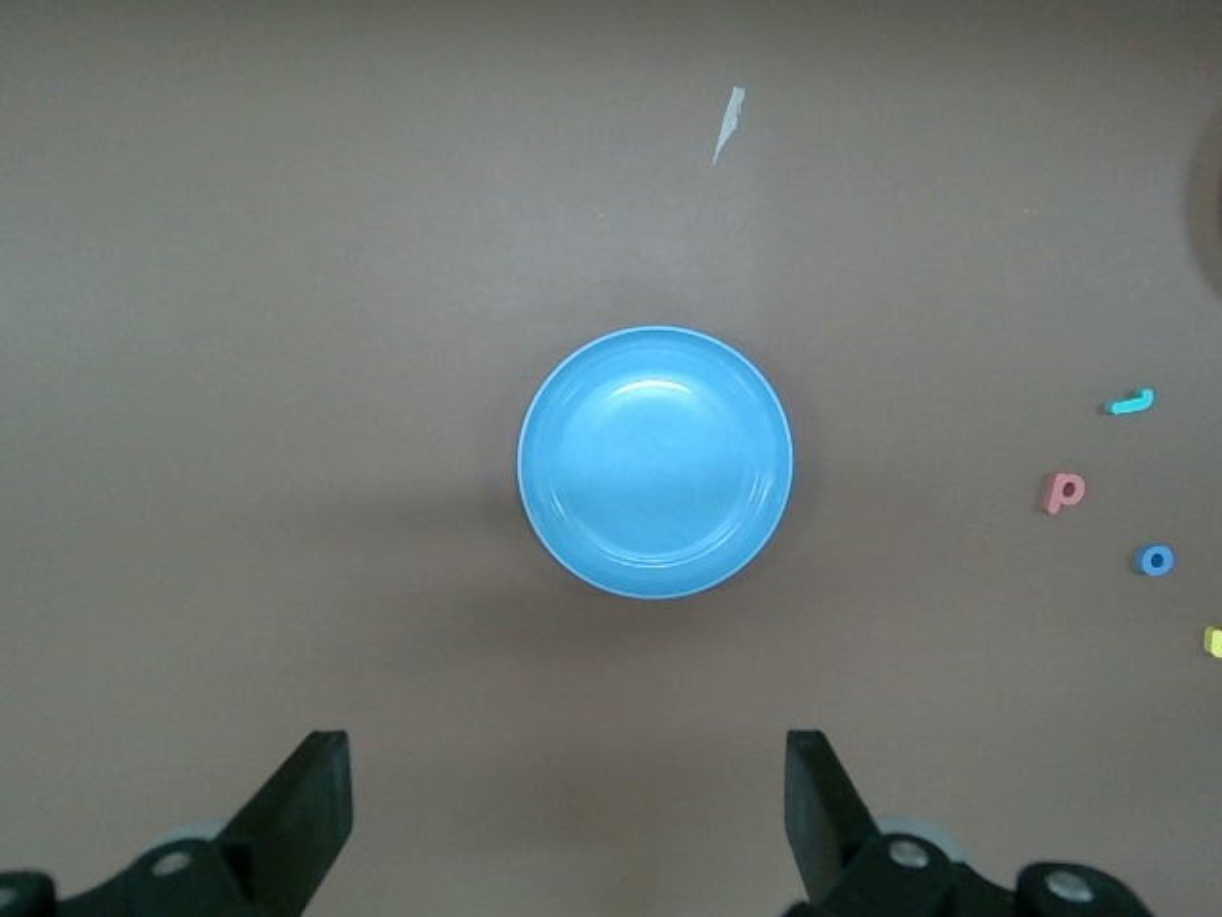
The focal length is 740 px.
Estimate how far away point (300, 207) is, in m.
0.518
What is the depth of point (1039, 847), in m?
0.609
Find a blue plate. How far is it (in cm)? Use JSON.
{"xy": [655, 447], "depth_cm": 54.5}
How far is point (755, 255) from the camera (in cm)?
53.4
